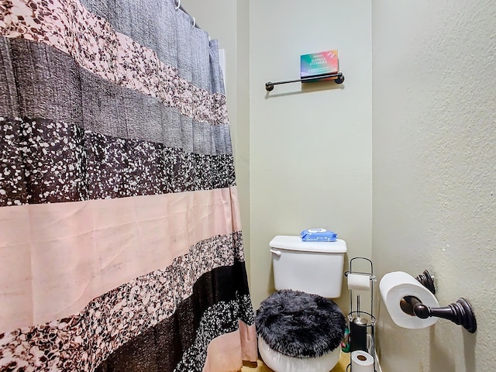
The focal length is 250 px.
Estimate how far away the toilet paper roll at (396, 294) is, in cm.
62.5
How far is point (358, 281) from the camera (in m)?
1.25
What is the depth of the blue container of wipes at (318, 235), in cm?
151.5
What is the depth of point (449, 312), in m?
0.50
